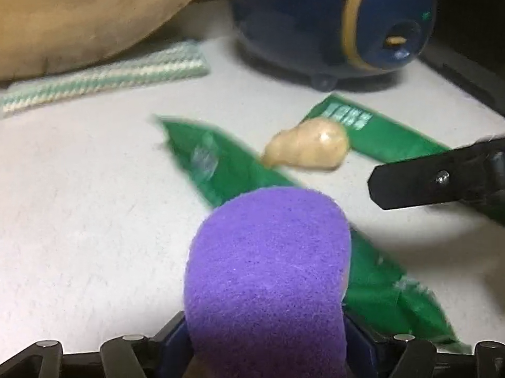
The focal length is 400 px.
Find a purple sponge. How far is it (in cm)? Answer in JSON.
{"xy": [268, 258], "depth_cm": 13.9}
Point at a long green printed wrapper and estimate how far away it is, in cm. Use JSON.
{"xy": [224, 170], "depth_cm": 24.9}
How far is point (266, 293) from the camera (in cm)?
13.1
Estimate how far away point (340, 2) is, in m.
0.290
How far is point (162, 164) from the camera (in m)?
0.283
